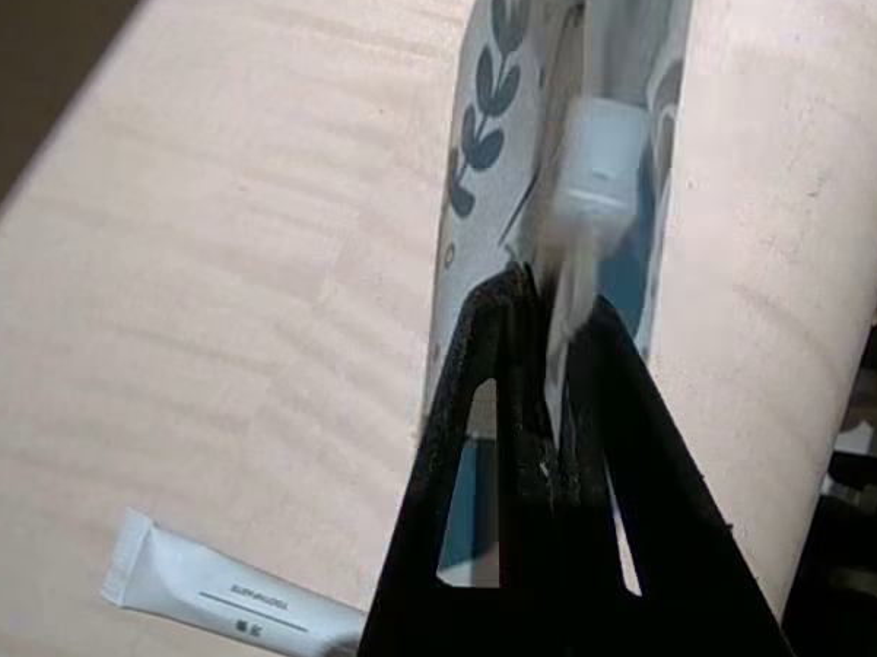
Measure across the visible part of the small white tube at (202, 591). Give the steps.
Real size ~ 5.1 cm
Edge pixels: (113, 552), (337, 652)
Size in the image = sqrt((337 - 113)**2 + (652 - 552)**2) = 245 px
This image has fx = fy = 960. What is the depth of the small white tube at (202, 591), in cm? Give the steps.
Distance = focal length * real size / size in the image = 960 * 5.1 / 245 = 20.0 cm
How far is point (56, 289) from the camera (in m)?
0.218
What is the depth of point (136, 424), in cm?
20.9
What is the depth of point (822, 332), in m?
0.233
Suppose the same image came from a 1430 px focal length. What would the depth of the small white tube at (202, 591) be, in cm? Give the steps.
Distance = focal length * real size / size in the image = 1430 * 5.1 / 245 = 29.8 cm
